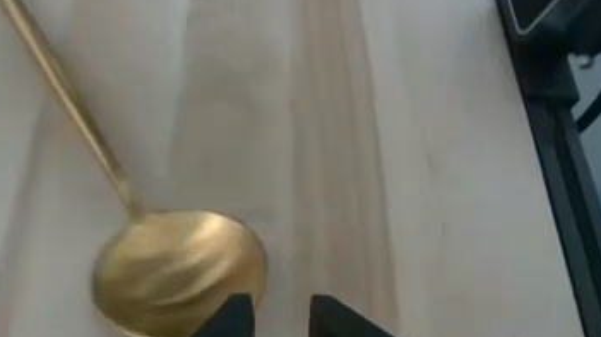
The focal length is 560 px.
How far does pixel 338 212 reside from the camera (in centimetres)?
19.9

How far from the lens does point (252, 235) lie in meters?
0.164

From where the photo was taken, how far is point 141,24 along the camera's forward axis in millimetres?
227

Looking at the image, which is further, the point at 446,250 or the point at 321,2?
the point at 321,2

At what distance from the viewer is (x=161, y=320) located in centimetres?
14.0

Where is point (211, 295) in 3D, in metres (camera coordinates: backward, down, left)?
(-0.146, 0.034, 0.024)

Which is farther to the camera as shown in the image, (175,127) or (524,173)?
(524,173)

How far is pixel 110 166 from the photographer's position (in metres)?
0.186

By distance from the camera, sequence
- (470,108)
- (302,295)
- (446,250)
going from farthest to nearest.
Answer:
(470,108)
(446,250)
(302,295)

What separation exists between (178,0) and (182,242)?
0.424 ft

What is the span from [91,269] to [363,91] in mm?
130

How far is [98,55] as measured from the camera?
21.3cm

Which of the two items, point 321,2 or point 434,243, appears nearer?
point 434,243

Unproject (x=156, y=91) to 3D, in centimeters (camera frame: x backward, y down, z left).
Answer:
(-20.9, -2.9, 5.5)

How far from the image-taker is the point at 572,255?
0.692ft

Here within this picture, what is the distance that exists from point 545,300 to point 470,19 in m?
0.139

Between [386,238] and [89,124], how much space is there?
113mm

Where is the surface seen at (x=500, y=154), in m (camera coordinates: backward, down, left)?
(-0.233, -0.005, -0.079)

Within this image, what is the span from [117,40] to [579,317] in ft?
0.652

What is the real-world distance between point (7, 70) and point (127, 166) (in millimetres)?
61

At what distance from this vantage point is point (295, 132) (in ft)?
0.705

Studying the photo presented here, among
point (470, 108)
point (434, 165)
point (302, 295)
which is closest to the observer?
point (302, 295)

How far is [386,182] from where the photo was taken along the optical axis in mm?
212
